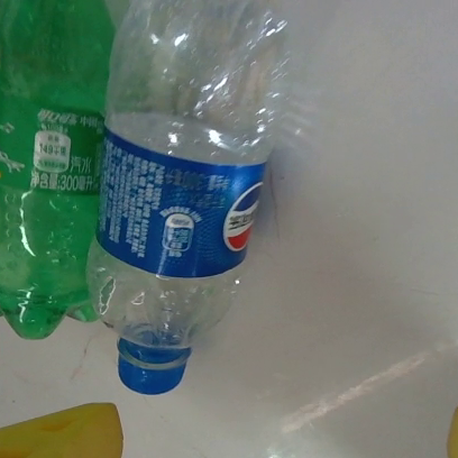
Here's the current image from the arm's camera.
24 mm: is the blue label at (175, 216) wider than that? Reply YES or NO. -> YES
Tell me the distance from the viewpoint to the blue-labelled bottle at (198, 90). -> 12.5 cm
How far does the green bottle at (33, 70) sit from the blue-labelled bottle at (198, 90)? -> 6.0 cm
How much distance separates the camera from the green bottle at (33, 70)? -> 14.1 cm
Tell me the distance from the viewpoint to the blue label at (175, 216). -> 14.0 cm
